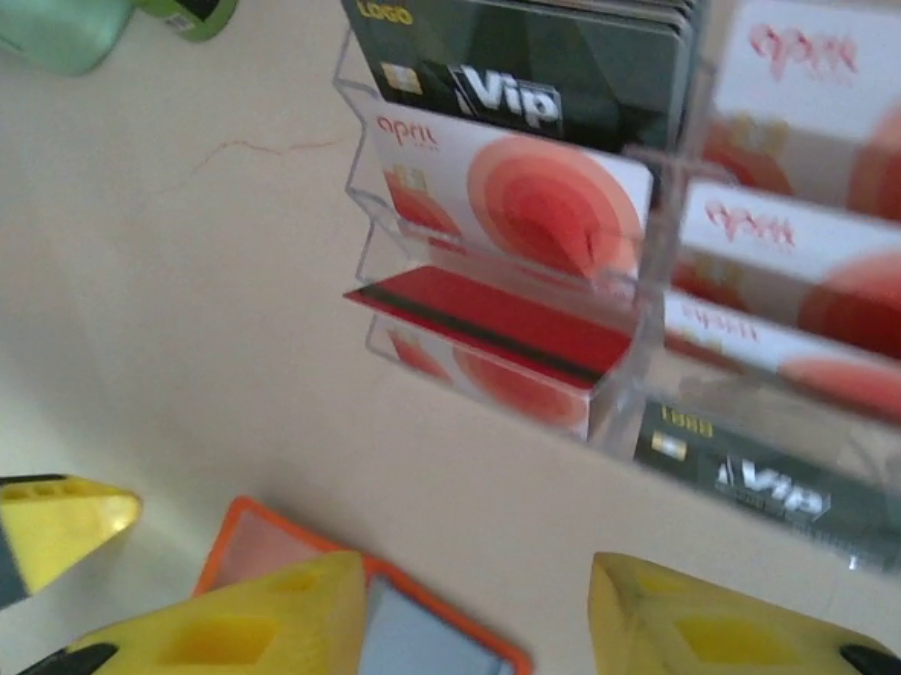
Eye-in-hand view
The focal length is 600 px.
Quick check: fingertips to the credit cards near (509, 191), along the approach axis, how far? 100 mm
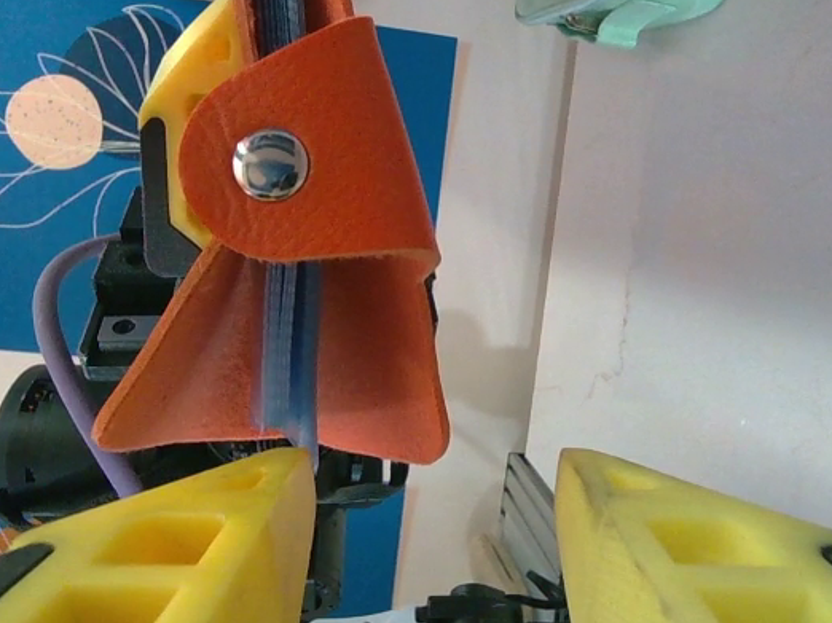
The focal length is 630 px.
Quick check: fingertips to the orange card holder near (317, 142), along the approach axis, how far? 16 mm
